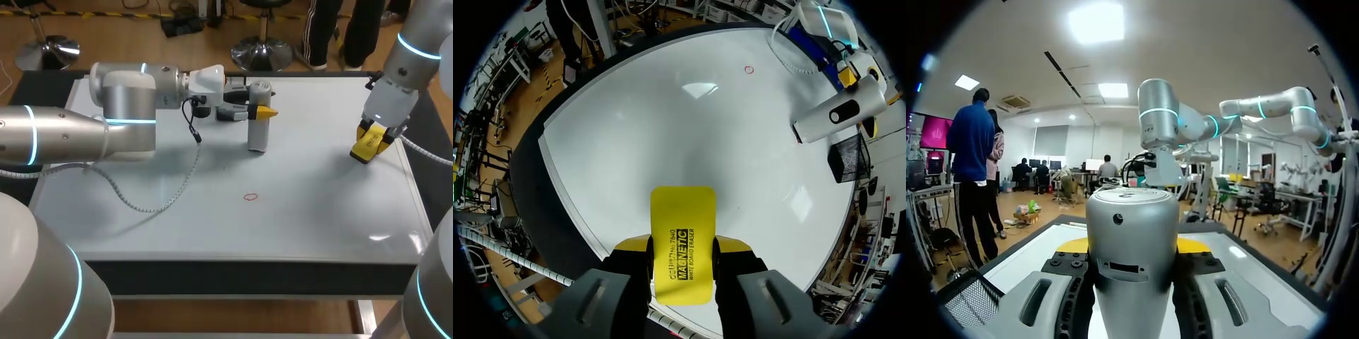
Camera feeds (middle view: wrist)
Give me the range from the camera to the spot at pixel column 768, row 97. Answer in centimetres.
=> Around 21.1 centimetres
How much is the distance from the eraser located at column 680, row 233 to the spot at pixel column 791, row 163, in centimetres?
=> Around 20.5 centimetres
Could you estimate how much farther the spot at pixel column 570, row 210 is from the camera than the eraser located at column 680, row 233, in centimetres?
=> Around 6.0 centimetres
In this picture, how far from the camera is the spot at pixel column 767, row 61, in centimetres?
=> Around 23.8 centimetres
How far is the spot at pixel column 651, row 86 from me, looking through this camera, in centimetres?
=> Around 19.4 centimetres
